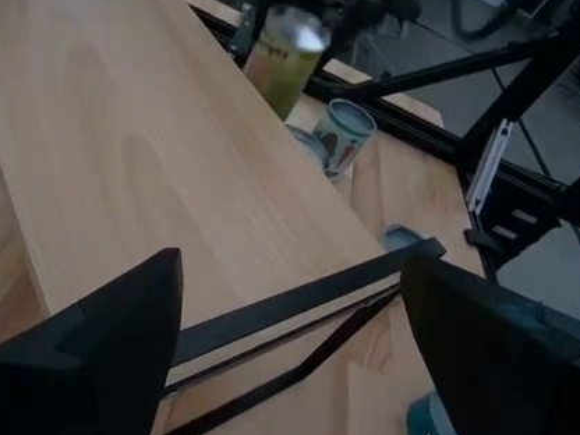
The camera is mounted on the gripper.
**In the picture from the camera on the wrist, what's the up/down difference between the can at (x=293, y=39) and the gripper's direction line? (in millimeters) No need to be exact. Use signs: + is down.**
-49

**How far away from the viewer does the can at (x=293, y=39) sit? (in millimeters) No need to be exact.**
388

